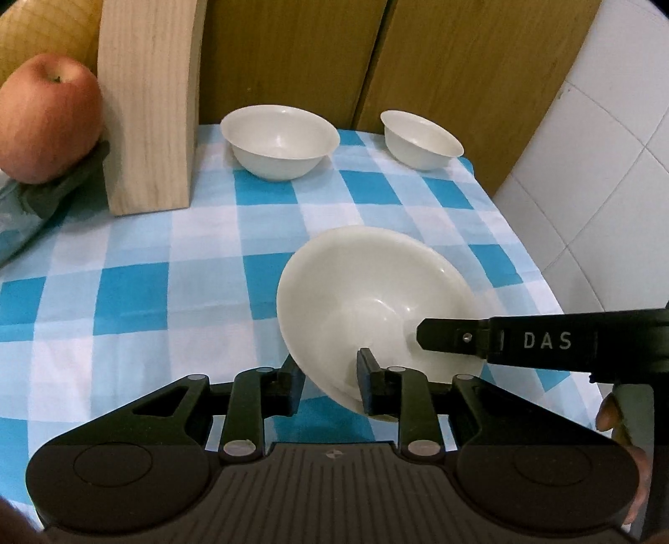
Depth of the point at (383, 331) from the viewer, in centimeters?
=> Approximately 18.4 cm.
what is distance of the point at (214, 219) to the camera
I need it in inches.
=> Approximately 9.5 in.
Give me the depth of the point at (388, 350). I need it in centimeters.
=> Approximately 17.7 cm.
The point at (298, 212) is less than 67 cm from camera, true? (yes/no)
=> Yes.
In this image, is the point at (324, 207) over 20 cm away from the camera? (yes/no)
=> Yes.
